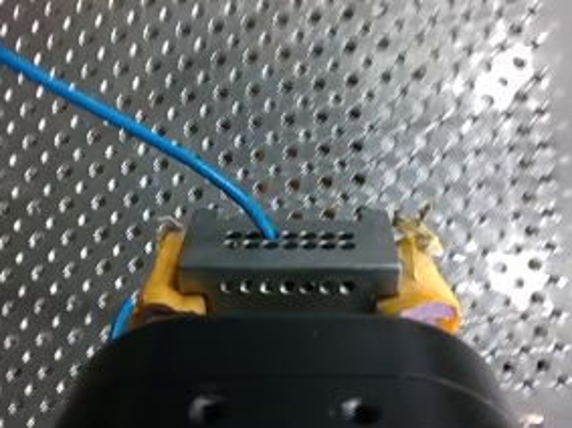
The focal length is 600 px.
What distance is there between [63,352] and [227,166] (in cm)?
15.3

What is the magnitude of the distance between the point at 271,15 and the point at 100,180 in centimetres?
14.6

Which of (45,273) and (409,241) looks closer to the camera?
(409,241)

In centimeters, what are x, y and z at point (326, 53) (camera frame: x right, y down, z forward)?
(2.5, -9.8, 36.9)

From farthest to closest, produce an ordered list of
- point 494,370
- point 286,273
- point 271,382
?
point 494,370 → point 286,273 → point 271,382

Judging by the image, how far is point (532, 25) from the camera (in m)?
0.36

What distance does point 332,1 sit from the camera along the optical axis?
372 millimetres

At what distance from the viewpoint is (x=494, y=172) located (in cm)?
36.5

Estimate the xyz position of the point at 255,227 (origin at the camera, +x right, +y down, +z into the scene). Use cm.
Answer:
(-0.6, 0.3, 12.6)

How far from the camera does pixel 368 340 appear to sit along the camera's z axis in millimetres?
83

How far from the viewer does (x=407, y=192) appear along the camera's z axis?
36.8 centimetres

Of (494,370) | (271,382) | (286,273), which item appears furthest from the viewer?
(494,370)

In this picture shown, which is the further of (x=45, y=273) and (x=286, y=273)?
(x=45, y=273)

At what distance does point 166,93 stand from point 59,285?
0.445 ft

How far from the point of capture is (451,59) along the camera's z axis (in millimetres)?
367

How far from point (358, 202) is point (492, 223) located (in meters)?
0.08

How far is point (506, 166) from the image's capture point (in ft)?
1.20

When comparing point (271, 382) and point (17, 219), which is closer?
point (271, 382)

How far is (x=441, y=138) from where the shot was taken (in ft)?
1.20

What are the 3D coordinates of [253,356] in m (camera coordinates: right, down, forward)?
(-0.004, 0.019, 0.081)

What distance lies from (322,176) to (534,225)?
0.13m

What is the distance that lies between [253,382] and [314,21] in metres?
0.33

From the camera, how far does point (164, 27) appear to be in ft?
1.22
